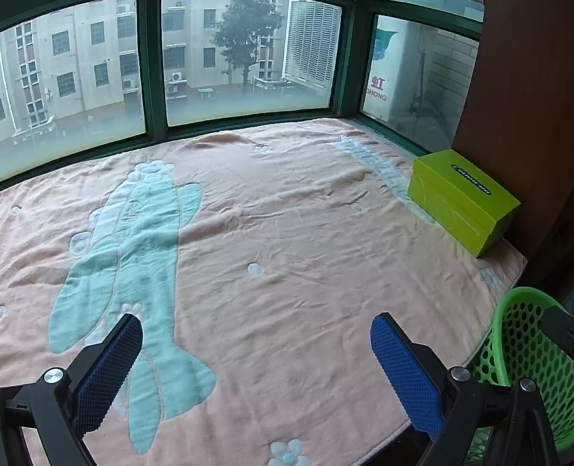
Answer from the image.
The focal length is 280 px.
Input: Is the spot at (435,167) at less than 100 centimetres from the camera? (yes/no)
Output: Yes.
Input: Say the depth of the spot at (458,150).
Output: Around 54.2 centimetres.
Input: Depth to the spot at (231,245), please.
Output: Around 39.6 centimetres.
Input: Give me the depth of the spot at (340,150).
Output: Around 68.9 centimetres.
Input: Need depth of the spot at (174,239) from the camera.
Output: Around 38.9 centimetres.
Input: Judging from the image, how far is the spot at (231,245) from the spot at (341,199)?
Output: Around 23.0 centimetres.
